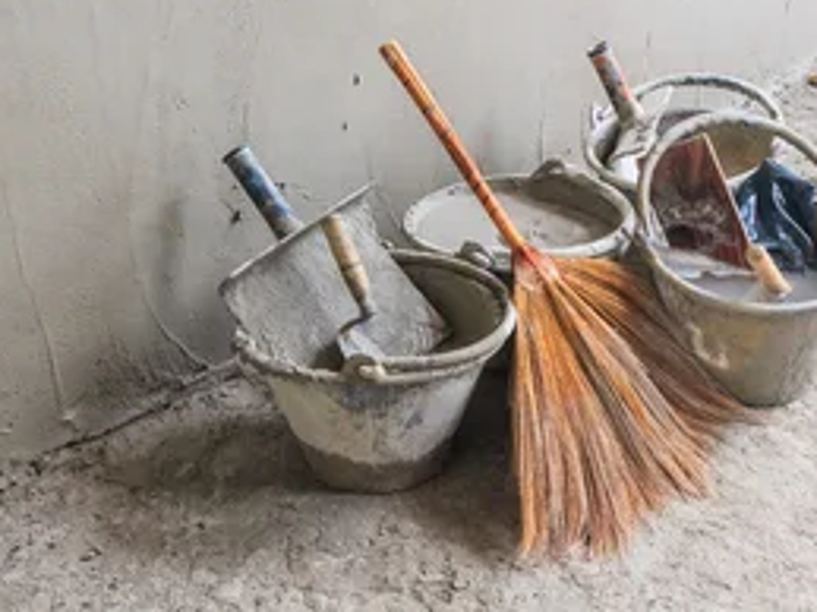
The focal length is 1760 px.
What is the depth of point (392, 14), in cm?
240.2
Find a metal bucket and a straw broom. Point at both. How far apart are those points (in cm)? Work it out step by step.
Metal bucket: at (758, 329), depth ≈ 214.2 cm
Straw broom: at (588, 383), depth ≈ 207.1 cm
Difference in the image plane ≈ 22.1 cm
Depth difference = 214.2 - 207.1 = 7.1 cm
Straight-line distance = sqrt(difference in the image plane^2 + depth difference^2) = sqrt(22.1^2 + 7.1^2) = 23.2 cm
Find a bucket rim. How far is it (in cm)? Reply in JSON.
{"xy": [405, 364], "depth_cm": 195.4}
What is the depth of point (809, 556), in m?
1.976
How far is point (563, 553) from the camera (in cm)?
197.6
